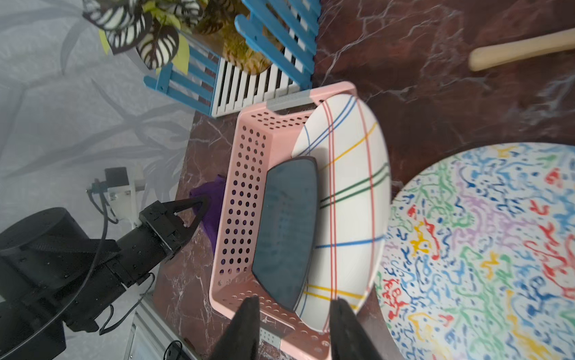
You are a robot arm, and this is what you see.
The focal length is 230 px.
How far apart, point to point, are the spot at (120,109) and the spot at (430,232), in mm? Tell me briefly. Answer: I'd say 706 millimetres.
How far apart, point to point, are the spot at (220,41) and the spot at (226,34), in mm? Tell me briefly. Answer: I'd say 21 millimetres.
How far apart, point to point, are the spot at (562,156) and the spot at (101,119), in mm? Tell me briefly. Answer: I'd say 795 millimetres.
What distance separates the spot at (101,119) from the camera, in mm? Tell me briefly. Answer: It's 564 millimetres away.
